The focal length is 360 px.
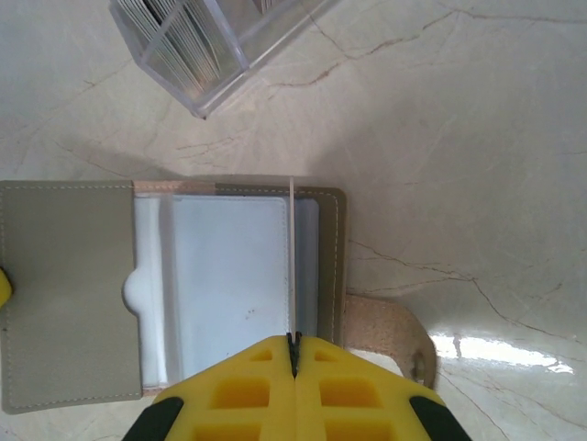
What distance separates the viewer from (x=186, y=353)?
0.161 meters

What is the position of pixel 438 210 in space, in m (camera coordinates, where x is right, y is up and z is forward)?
(0.051, 0.004, 0.122)

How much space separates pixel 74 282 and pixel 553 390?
0.605 ft

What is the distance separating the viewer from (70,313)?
0.511 feet

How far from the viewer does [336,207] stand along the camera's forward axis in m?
0.137

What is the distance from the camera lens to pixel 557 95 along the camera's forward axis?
0.341 feet

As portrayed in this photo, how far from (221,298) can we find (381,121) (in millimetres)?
93

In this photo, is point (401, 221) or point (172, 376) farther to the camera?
point (172, 376)

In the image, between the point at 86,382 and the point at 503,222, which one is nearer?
the point at 503,222

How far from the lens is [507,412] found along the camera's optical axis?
4.78 inches

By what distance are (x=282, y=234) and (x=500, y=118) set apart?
0.081m

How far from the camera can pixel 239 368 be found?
0.240 ft

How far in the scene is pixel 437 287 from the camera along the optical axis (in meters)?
0.126

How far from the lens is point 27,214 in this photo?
0.489ft

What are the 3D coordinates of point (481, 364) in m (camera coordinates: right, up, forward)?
(0.066, -0.049, 0.123)

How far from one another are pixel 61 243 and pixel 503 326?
6.82 inches

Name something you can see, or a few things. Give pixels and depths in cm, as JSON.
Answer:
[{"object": "flat grey folding card holder", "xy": [64, 294], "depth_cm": 15.5}]

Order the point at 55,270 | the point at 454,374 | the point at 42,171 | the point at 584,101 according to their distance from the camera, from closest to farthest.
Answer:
1. the point at 584,101
2. the point at 454,374
3. the point at 55,270
4. the point at 42,171
